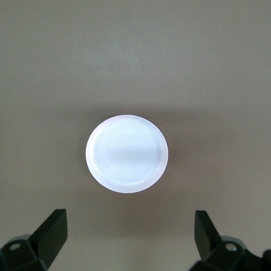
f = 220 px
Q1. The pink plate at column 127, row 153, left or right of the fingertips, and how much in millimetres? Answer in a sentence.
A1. The lateral offset of the pink plate at column 127, row 153 from the gripper fingertips is 33 mm left.

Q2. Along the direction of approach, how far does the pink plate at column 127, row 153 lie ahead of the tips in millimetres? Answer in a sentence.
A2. The approach-axis offset between the TCP and the pink plate at column 127, row 153 is 343 mm.

